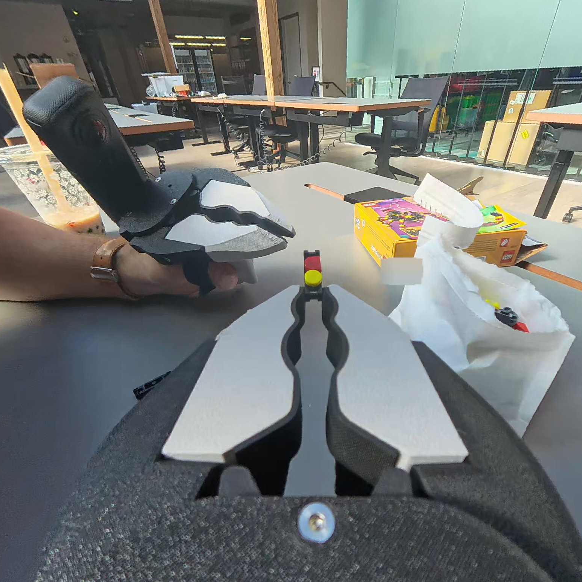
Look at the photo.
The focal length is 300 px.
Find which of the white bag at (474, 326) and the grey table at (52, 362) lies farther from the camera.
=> the grey table
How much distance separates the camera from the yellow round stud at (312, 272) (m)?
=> 0.140 m
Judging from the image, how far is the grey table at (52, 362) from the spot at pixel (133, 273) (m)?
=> 0.100 m
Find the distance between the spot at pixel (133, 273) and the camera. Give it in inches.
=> 12.2 in
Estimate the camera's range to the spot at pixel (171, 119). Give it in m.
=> 1.750 m
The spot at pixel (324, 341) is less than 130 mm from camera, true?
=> nope
